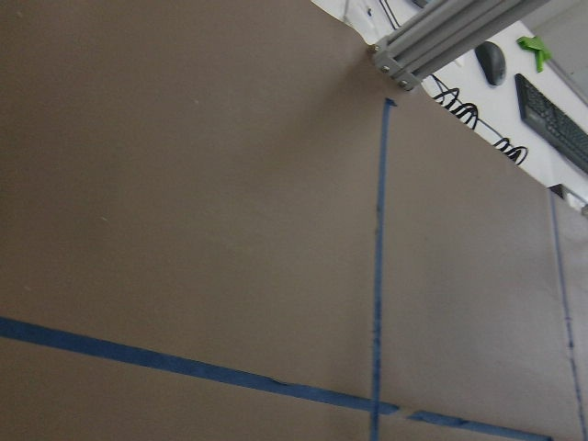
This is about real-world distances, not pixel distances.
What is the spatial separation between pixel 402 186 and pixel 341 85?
0.13 m

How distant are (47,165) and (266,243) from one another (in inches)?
6.60

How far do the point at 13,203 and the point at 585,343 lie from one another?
767mm

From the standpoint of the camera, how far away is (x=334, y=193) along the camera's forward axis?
421 mm

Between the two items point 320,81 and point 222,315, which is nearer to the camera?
point 222,315

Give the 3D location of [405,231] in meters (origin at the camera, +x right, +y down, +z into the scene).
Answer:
(0.122, 0.010, 0.470)

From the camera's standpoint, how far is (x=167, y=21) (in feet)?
1.17

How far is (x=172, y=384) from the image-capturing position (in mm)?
282

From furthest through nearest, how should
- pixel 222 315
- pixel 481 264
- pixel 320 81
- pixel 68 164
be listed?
pixel 481 264, pixel 320 81, pixel 222 315, pixel 68 164

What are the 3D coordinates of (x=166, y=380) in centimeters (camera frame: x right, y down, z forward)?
(-8.4, 10.4, 28.0)

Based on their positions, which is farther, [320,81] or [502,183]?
[502,183]

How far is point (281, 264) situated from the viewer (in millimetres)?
359

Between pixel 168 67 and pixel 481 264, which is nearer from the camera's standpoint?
pixel 168 67

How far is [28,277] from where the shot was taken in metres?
0.25

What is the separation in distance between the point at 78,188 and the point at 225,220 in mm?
107

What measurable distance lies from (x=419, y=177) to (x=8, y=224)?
41.6 cm

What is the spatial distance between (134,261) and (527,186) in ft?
2.09

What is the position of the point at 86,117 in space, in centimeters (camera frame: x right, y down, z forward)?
(-14.3, -7.3, 29.5)

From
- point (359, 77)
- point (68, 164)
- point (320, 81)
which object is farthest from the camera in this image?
point (359, 77)

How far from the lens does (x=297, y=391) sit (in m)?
0.34

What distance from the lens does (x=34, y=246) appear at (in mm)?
256

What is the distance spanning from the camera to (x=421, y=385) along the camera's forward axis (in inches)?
16.52

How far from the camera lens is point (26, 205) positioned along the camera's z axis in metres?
0.26
